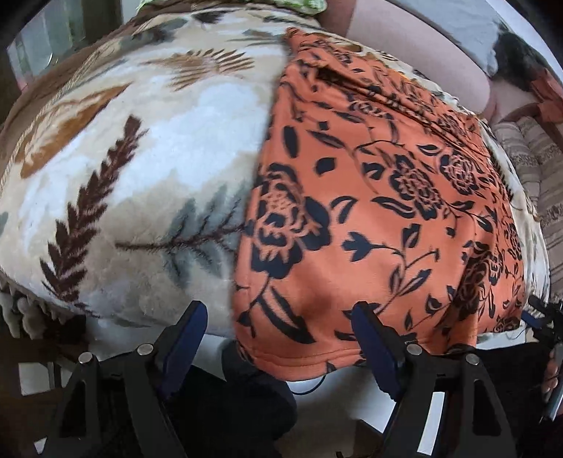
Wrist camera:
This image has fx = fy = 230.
Q1. how much further back is the orange floral garment at pixel (370, 213) compared to point (316, 336)
In inches, please.
A1. 0.9 inches

Q2. Say the depth of the leaf-print blanket at pixel (132, 169). In inches, please.
A2. 5.2 inches

Q3. Point (278, 327) — depth (inches)?
A3. 4.7 inches

Q4. How far is point (304, 340) from me, looking through this camera (inches)?
A4. 4.9 inches

Q5. Measure how far the orange floral garment at pixel (370, 213) and the leaf-print blanket at pixel (132, 169) are from each other. In inches, please.
A5. 6.8 inches

Q6. How far does point (178, 191) lie from the point of view of this shot (inches)?
A6. 5.2 inches

Q7. So how far away from us is point (288, 359) in this picture (inches)?
A7. 4.8 inches

